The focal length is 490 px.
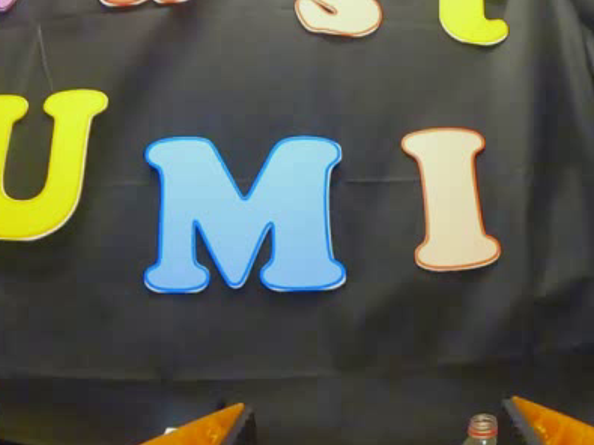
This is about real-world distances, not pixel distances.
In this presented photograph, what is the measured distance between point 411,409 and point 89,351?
1.790ft

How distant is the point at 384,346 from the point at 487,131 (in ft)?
1.620

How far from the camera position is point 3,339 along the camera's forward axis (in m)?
0.723

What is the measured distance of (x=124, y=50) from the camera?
2.734 feet

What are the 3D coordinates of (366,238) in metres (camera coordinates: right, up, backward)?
(0.114, -0.030, -0.792)

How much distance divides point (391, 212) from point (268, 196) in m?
0.210

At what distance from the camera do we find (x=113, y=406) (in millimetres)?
714

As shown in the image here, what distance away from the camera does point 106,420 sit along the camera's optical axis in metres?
0.708

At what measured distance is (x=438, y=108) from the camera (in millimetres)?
857

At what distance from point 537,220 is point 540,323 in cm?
22.0

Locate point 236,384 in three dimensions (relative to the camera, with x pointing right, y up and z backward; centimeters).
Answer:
(-10.3, -29.3, -73.3)

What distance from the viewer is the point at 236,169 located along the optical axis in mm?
801

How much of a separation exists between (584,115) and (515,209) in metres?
0.300

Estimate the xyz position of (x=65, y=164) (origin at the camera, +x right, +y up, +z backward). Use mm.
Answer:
(-416, 111, -784)

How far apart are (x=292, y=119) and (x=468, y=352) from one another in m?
0.552

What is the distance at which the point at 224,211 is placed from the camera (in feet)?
2.572

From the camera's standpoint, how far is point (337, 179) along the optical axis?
2.660ft

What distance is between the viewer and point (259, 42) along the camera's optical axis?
856mm
